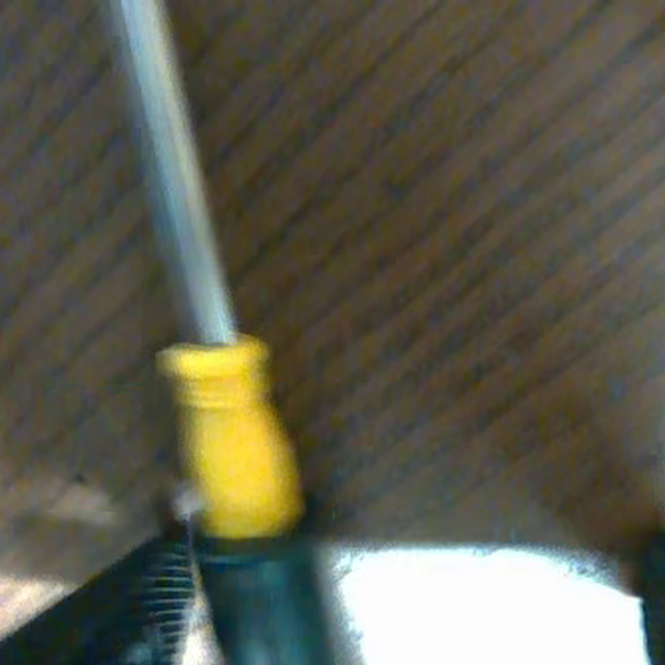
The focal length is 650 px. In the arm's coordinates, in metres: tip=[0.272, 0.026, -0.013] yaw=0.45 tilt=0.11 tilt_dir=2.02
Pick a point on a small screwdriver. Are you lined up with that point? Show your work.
Small screwdriver: at (257, 560)
Spot straight below the gripper: (389, 579)
Gap right in the picture: about -0.018 m
Gap up in the picture: about 0.010 m
Picture right, in the arm's axes = (cos(yaw), sin(yaw)) = (cos(0.45), sin(0.45)) = (0.900, 0.435)
Picture up, in the arm's axes = (-sin(yaw), cos(yaw)) = (-0.435, 0.900)
Move = gap right * picture right + gap up * picture up = -0.018 * (0.900, 0.435) + 0.010 * (-0.435, 0.900) = (-0.021, 0.001) m
Target = tip + move = (0.272, 0.026) + (-0.021, 0.001) = (0.251, 0.027) m
Length of the move = sqrt((-0.021)^2 + 0.001^2) = 0.021 m
Lined up (within 0.02 m)? 0.021 >= 0.02, so no
